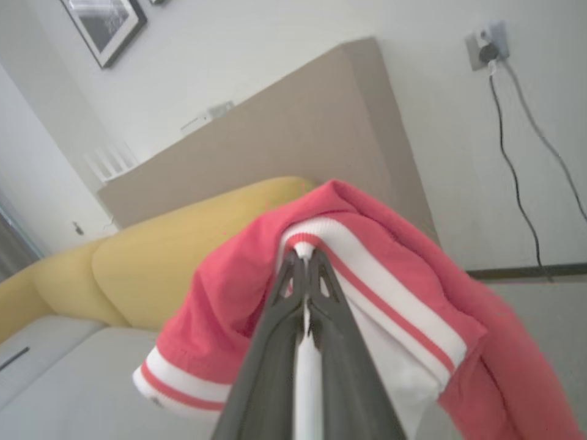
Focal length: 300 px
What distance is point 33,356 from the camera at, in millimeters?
About 1320 millimeters.

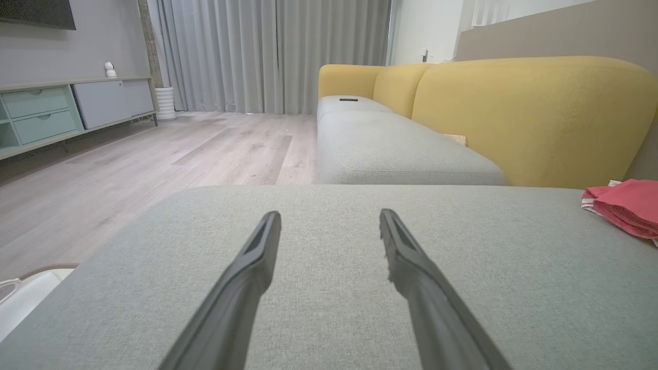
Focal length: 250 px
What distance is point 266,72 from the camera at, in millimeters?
About 3519 millimeters.

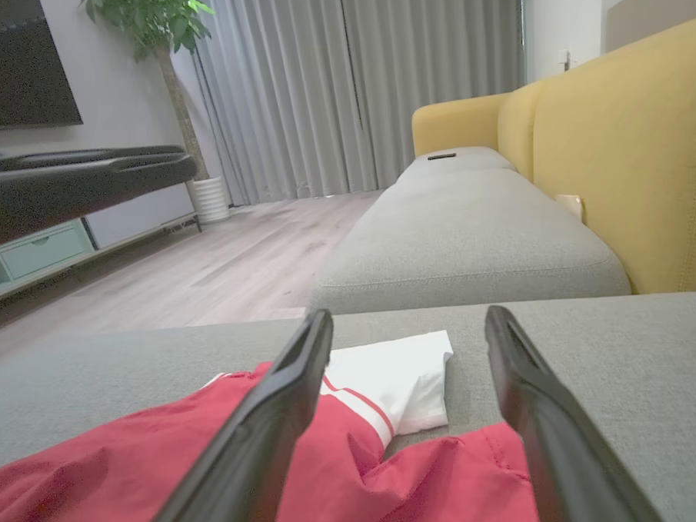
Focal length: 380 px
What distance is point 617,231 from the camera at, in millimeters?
About 627 millimeters.

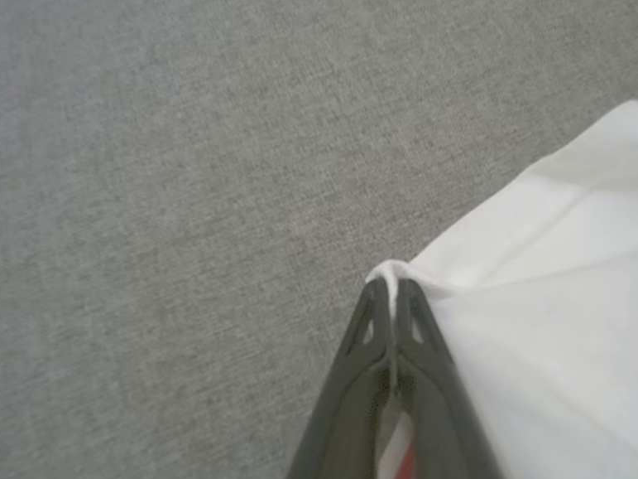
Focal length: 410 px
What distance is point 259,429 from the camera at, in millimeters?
About 94 millimeters.

